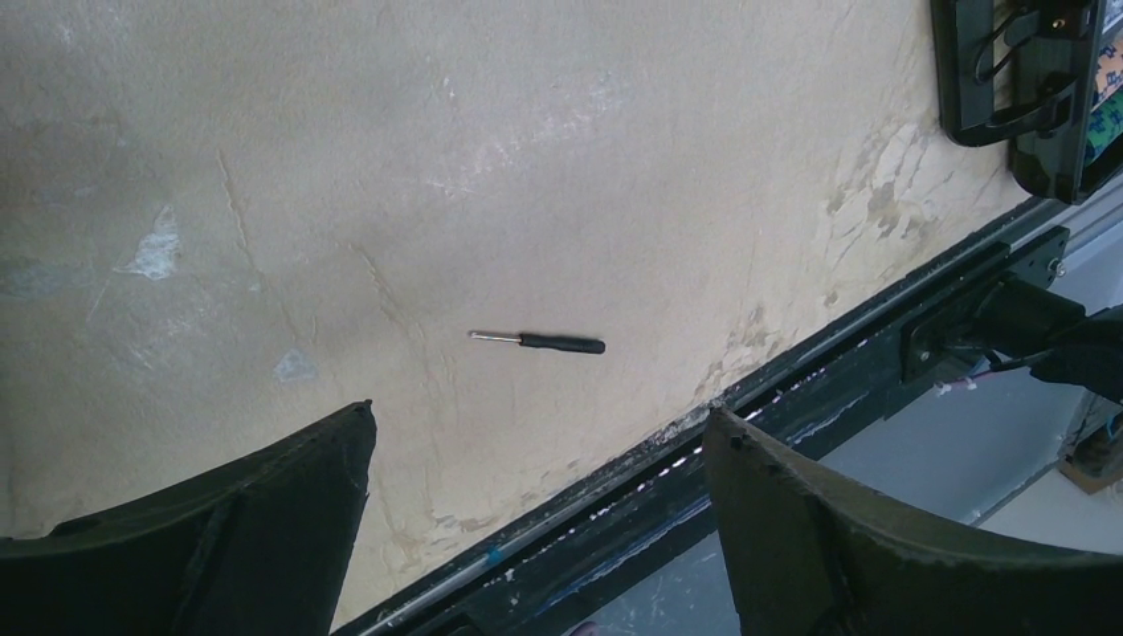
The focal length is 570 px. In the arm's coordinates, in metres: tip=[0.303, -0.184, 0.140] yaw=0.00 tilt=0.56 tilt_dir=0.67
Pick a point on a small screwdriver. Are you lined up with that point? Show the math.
Small screwdriver: pixel (583, 345)
Where the gripper would land: (419, 247)
Gap right in the image ≈ 0.083 m
Gap up in the image ≈ -0.072 m
Image right, in the arm's axes = (cos(yaw), sin(yaw)) = (cos(0.00), sin(0.00)) = (1.000, 0.000)
Image up, in the arm's axes = (-sin(yaw), cos(yaw)) = (0.000, 1.000)
Move = gap right × image right + gap up × image up = 0.083 × (1.000, 0.000) + (-0.072) × (0.000, 1.000) = (0.083, -0.072) m
Goal = tip + move = (0.303, -0.184) + (0.083, -0.072) = (0.386, -0.256) m
Distance to move = √(0.083² + (-0.072)²) = 0.110 m
Lined up (within 0.02 m)? 0.110 ≥ 0.02, so no
